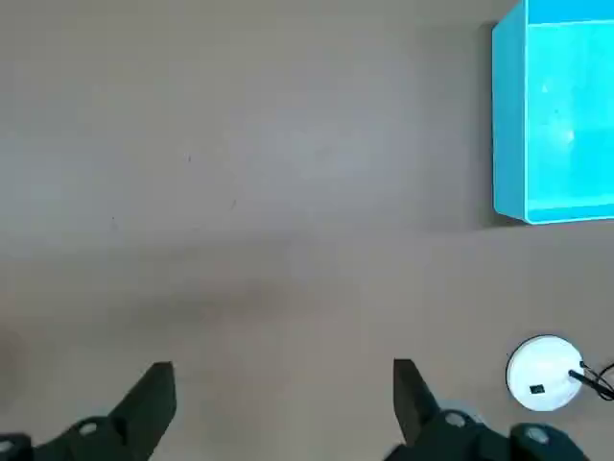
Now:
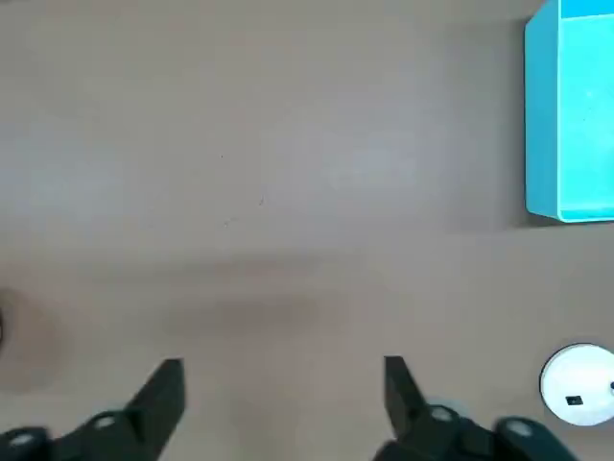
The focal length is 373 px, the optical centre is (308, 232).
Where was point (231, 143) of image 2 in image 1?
[200, 144]
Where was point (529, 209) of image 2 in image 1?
[496, 210]
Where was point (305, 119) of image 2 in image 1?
[278, 119]
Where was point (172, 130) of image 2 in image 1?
[135, 129]
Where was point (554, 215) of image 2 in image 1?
[522, 217]
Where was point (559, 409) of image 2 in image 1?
[524, 398]
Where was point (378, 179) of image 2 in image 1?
[353, 180]
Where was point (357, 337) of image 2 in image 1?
[333, 339]
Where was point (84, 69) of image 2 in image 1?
[33, 61]
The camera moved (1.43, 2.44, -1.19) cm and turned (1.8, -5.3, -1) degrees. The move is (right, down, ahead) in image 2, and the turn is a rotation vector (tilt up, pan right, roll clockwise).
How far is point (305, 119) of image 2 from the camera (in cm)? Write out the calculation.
In image 1: (278, 119)
Lens distortion: small
Corrected for the turn = (278, 119) rotated by (-1.8, 5.3, 1) degrees = (315, 132)
Parallax in y = 132 - 119 = 13 px
Pixels from centre = 132 - 232 = -100 px
Depth = (focal length * move down - pixels from centre * move ahead) / parallax = (373 * 2.44 - (-100) * (-1.19)) / 13 = (910.12 - 119) / 13 = 791.12 / 13 = 60.9 cm
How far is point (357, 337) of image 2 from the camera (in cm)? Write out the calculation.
In image 1: (333, 339)
Lens distortion: small
Corrected for the turn = (333, 339) rotated by (-1.8, 5.3, 1) degrees = (366, 354)
Parallax in y = 354 - 337 = 17 px
Pixels from centre = 354 - 232 = 122 px
Depth = (focal length * move down - pixels from centre * move ahead) / parallax = (373 * 2.44 - 122 * (-1.19)) / 17 = (910.12 - (-145.18)) / 17 = 1055.3 / 17 = 62.1 cm
